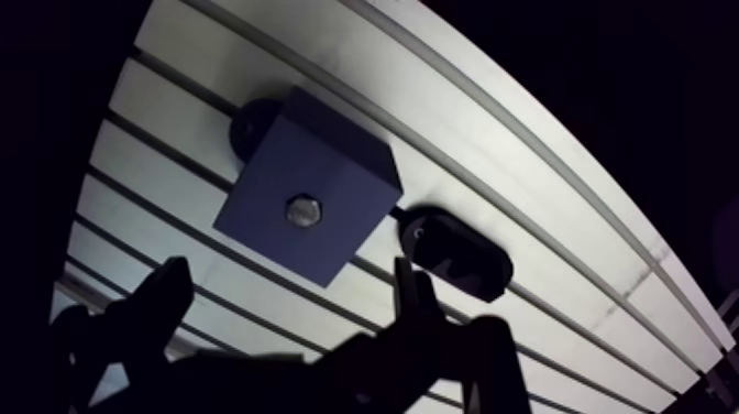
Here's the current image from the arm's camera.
Q: The bolt width? Give it in centimeters. Reply in plain English.
A: The estimated width of the bolt is 1.8 cm.
Q: Could you tell me how far apart the blue block near (329, 165) and the bolt near (304, 211) really are? Give it in centimeters. Reply in plain English.
A: The 3D distance between the blue block and the bolt comes to 2.9 cm.
Q: For the bolt and the black holder, which is farther from the camera? Reply in plain English.
A: Given the bolt and the black holder, the farther one from the lens is the black holder.
Q: Depth reading at the desk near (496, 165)? Give it in centimeters. Reply in plain English.
A: From the lens, the desk is about 28.5 cm away.
Q: distance between the desk and the black holder near (456, 253)? Give it in centimeters. Reply in plain English.
A: Measured point to point, the desk and the black holder are 6.8 cm apart.
